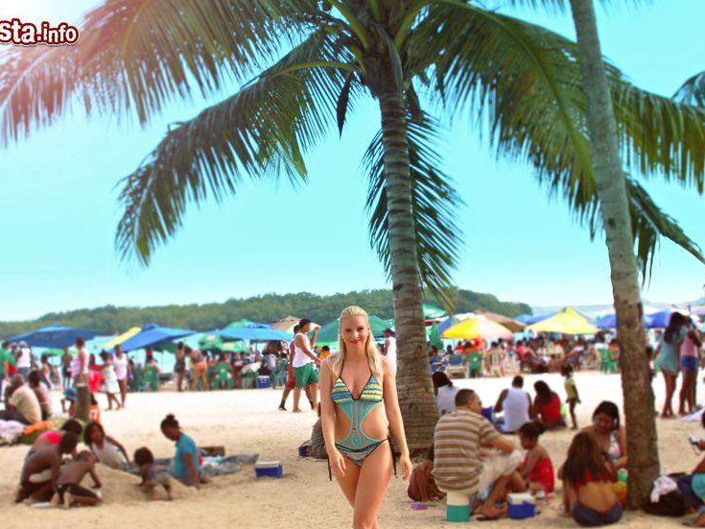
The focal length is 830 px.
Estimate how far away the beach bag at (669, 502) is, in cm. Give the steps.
Edge pixels: (647, 513), (685, 500)
Real span: about 32.0 cm
Span in pixels = sqrt((685 - 647)^2 + (513 - 500)^2) = 40 px
Distance from the camera = focal length * real span / span in pixels = 830 * 32.0 / 40 = 664.0 cm
